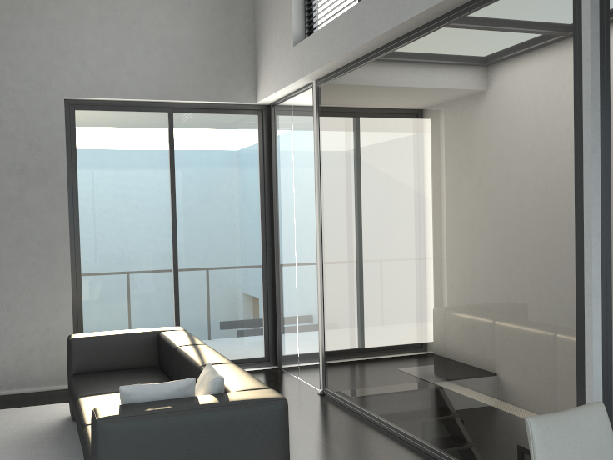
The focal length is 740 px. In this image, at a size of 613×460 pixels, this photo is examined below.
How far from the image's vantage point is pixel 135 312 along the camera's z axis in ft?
23.5

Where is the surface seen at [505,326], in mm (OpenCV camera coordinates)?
(1050, 507, 3891)

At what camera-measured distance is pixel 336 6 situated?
5920mm

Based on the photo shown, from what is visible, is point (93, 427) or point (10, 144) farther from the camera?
point (10, 144)

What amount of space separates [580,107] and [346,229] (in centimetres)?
270

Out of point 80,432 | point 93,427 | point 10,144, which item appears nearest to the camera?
point 93,427

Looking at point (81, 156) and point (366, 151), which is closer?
point (366, 151)

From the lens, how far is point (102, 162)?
23.1ft

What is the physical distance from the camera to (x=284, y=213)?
726 centimetres

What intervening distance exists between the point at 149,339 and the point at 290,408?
125 centimetres

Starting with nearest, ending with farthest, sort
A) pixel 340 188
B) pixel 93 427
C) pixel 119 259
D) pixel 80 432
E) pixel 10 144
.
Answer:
pixel 93 427 → pixel 80 432 → pixel 340 188 → pixel 10 144 → pixel 119 259

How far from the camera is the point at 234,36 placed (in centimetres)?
738

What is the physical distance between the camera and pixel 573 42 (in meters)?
3.36

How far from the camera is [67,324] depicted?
6839mm

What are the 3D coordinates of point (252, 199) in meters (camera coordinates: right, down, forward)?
(-0.55, -0.31, 7.59)

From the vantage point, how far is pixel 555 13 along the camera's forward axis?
3476 millimetres

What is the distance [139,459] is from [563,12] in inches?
110

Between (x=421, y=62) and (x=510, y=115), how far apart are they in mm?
1020

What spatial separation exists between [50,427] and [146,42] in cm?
365

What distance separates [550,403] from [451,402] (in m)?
0.93

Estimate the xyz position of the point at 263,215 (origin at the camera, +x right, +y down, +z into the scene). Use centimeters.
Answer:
(-44, -15, 763)

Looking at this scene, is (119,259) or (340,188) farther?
(119,259)

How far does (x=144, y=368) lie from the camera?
572cm
